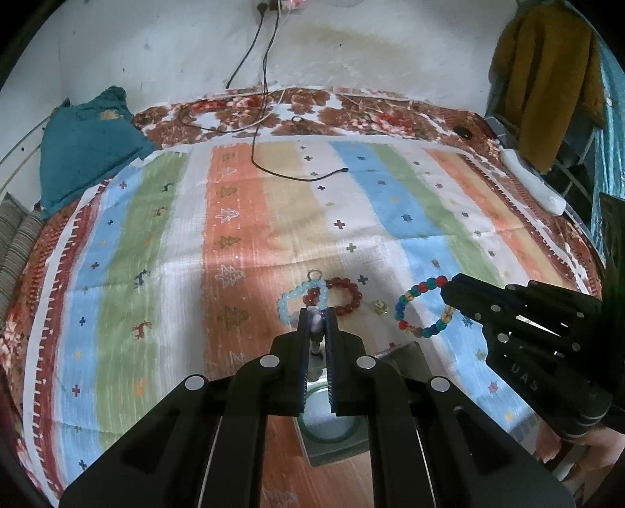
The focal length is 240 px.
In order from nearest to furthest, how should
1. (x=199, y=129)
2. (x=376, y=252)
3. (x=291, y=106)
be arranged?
(x=376, y=252)
(x=199, y=129)
(x=291, y=106)

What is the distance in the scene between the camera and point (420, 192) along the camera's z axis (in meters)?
0.519

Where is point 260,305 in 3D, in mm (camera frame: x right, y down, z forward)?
(-73, 62, 303)

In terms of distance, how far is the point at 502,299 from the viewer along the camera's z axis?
4.74 inches

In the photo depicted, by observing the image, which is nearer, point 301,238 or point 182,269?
point 182,269

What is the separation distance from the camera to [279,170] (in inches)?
19.58

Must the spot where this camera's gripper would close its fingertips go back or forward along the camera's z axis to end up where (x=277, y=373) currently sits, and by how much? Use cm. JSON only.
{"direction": "back", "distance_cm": 6.0}

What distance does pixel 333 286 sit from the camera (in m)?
0.336

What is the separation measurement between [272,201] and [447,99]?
1.118 meters

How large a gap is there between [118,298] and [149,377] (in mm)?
138

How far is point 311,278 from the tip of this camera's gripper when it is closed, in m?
0.211

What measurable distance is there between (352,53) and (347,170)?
2.080 ft

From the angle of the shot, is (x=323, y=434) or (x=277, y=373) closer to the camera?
(x=277, y=373)

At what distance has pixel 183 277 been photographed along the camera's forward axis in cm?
30.6

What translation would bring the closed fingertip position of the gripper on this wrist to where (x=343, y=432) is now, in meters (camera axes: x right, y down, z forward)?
(0.030, 0.157, 0.082)

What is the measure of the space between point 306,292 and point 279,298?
37mm

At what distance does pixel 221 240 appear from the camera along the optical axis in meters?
0.359

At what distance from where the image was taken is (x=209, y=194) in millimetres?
424

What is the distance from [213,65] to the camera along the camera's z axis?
2.025 ft

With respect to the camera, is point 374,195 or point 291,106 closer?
point 374,195

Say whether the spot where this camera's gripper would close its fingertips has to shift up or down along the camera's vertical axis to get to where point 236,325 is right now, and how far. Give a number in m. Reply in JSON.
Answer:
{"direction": "down", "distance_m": 0.049}

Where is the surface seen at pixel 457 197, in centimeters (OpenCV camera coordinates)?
(36.8, -15.7, 53.7)

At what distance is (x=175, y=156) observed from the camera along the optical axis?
0.502m

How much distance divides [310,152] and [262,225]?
0.281m

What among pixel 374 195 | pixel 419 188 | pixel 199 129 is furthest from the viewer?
pixel 199 129

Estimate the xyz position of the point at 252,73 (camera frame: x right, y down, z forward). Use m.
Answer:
(-0.244, -0.700, 0.690)

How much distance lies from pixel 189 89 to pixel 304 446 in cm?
108.0
